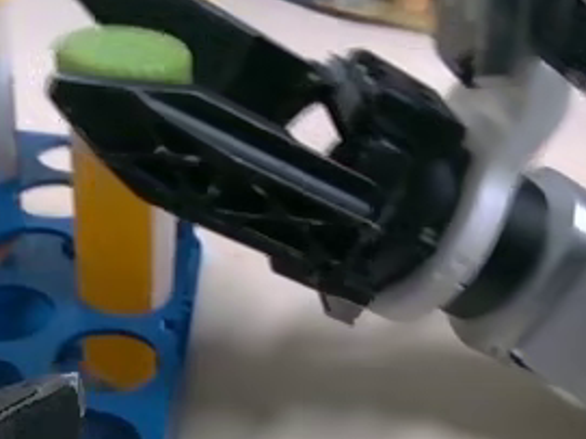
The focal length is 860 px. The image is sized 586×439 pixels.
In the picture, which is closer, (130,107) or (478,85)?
(130,107)

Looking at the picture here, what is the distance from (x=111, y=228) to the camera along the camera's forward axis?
237 millimetres

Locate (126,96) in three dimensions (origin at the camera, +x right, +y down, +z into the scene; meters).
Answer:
(-0.036, -0.026, 0.192)

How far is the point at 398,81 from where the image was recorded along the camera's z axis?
9.66 inches

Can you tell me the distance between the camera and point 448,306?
0.26 metres

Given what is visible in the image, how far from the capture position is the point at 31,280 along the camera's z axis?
0.855ft

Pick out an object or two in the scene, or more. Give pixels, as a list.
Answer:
- green-capped tube [117, 187]

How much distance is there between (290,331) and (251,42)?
0.11m

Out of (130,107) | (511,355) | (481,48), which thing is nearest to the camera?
(130,107)

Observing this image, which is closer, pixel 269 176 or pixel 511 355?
pixel 269 176

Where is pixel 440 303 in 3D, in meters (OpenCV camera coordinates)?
(0.042, 0.024, 0.242)

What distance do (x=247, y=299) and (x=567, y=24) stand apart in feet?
0.54

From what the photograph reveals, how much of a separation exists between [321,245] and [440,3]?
3.03 inches

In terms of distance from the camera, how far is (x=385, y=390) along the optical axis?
11.57 inches

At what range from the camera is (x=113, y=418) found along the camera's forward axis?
212 millimetres

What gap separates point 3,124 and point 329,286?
0.14m

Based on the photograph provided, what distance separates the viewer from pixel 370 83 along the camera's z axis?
24.0cm

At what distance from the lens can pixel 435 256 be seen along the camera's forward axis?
0.23m
